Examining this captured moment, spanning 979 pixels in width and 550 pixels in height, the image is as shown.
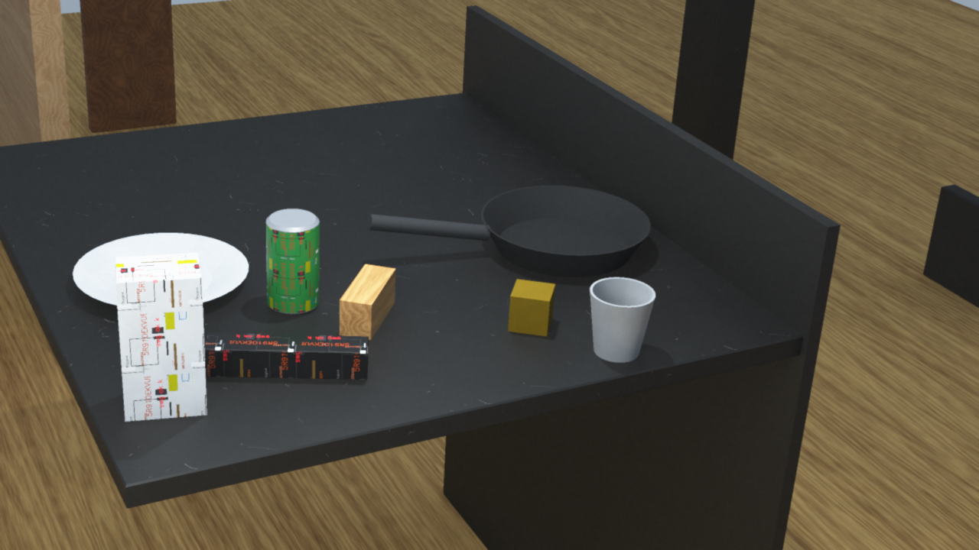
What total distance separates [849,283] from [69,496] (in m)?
2.213

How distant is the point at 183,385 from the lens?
62.49 inches

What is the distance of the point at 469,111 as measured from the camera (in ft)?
8.347

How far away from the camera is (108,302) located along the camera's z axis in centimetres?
179.5

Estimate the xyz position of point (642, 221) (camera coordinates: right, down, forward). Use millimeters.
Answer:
(218, -76, 2063)

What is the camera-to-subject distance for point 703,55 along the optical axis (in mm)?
3764

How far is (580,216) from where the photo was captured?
7.015ft

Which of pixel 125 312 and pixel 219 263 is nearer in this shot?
pixel 125 312

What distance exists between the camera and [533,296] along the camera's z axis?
1806mm

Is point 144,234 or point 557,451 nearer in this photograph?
point 144,234

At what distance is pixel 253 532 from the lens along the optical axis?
2886mm

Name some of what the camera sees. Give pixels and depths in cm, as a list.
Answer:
- cup (619,317): 173.1 cm
- can (292,261): 179.6 cm

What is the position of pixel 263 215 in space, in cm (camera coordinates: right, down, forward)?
(-32.9, -8.7, 210.4)

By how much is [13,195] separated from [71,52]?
3.580 metres

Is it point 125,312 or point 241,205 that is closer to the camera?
point 125,312

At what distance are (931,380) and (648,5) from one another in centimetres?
332.3

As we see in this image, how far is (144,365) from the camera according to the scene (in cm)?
156.5

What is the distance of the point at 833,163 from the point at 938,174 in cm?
34.7
